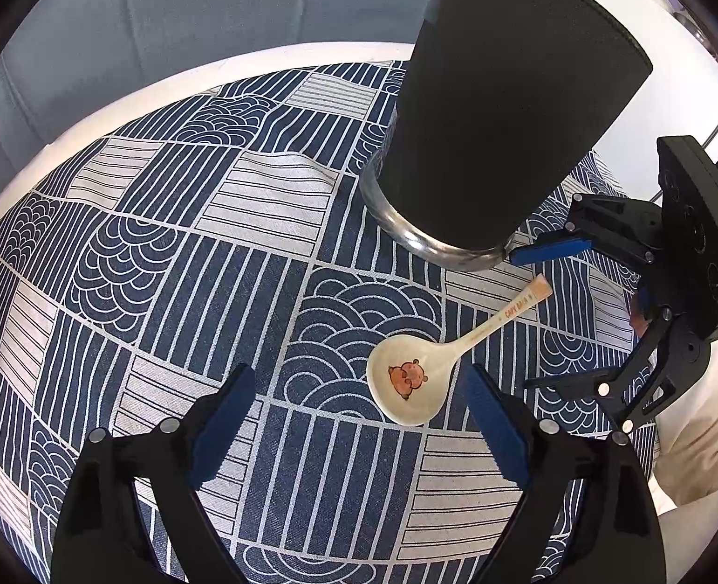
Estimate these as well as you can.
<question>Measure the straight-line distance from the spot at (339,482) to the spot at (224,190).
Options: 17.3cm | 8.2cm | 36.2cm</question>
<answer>17.3cm</answer>
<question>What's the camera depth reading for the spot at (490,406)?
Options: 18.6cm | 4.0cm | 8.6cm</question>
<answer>8.6cm</answer>
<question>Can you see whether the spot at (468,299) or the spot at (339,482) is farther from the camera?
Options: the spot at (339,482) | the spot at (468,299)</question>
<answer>the spot at (468,299)</answer>
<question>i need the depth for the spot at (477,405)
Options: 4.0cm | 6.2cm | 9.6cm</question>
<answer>9.6cm</answer>
